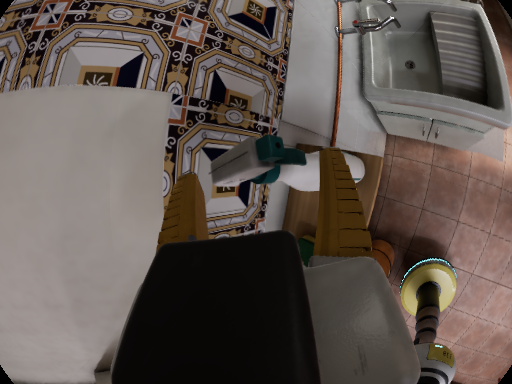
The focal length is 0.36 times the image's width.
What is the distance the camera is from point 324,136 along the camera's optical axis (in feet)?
1.657

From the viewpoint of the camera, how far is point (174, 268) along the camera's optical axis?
0.031 metres

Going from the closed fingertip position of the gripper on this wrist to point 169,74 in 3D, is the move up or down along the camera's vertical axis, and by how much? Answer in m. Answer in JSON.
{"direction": "up", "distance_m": 0.144}

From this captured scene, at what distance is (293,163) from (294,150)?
0.012m

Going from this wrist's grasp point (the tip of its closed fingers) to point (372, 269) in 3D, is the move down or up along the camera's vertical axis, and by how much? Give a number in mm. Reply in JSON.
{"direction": "down", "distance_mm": 39}

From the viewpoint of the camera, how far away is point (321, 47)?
39.3cm

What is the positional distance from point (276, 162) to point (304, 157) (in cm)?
3.8

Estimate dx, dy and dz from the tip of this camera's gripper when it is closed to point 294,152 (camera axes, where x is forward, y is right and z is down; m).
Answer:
(-0.012, 0.031, -0.017)

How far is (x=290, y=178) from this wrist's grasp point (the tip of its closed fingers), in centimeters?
5.8

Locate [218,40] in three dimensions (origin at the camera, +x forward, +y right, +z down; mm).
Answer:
(226, -60, -244)

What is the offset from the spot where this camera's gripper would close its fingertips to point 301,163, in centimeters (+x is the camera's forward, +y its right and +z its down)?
(-0.5, 3.9, -0.8)

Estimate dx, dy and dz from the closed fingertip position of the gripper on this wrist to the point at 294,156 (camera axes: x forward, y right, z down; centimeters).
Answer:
(-1.3, 3.1, -1.3)

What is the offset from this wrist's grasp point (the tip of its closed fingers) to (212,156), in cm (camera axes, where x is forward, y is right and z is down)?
(11.7, -7.1, -3.9)

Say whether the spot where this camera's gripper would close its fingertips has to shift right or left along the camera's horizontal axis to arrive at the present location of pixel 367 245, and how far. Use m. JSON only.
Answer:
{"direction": "right", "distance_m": 0.040}

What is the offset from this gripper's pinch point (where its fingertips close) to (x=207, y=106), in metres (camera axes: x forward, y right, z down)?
(0.087, -0.076, -0.112)

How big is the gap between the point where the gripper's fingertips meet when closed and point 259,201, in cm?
22.0

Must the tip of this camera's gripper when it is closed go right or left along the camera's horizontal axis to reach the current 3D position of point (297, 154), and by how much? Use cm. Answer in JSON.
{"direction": "right", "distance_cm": 3.4}

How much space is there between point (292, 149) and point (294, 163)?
1.2cm

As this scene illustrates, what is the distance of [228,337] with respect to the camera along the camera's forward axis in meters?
0.019

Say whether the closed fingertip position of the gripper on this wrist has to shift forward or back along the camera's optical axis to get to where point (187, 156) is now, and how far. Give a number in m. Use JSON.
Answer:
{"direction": "forward", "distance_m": 0.089}
